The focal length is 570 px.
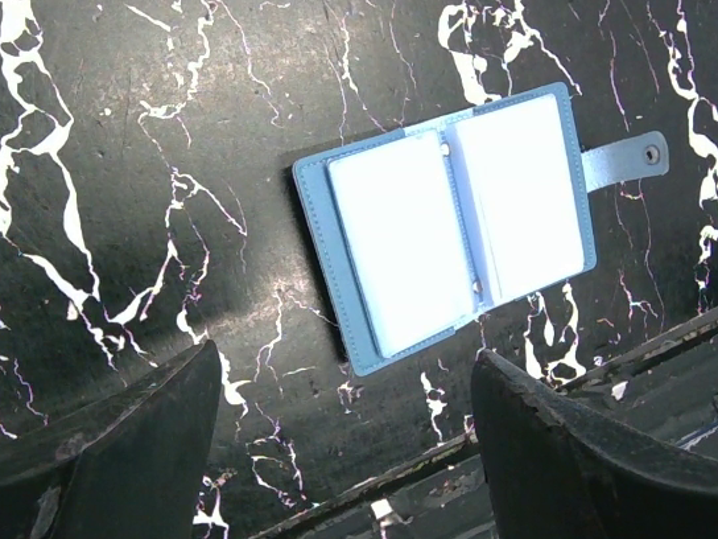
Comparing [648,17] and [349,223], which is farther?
[648,17]

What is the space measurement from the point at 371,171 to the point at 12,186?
0.146 m

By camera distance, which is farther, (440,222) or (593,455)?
(440,222)

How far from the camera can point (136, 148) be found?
235mm

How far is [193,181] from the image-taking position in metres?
0.245

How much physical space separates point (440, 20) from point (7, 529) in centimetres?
27.2

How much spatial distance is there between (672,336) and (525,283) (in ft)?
0.439

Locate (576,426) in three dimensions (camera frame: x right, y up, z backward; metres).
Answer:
(0.035, -0.025, -0.092)

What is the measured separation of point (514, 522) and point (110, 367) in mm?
192

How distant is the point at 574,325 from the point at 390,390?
11.9 centimetres

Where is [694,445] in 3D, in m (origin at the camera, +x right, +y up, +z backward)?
(0.226, -0.119, -0.380)

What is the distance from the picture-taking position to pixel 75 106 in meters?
0.225

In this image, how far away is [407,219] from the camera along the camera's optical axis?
10.54 inches

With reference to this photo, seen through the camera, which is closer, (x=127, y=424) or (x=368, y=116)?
(x=127, y=424)

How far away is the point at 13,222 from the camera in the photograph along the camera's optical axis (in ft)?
0.730

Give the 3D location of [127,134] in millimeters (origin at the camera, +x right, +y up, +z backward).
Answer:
(-95, 55, -233)

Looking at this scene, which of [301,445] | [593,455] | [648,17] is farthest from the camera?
[648,17]

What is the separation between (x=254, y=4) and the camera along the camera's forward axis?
24.4cm

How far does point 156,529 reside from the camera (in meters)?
0.101

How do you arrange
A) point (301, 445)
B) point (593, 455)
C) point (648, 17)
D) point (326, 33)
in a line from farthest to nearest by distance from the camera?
1. point (648, 17)
2. point (301, 445)
3. point (326, 33)
4. point (593, 455)

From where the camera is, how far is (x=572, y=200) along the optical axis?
0.302 m

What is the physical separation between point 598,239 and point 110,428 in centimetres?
30.1

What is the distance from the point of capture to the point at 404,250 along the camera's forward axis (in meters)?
0.270
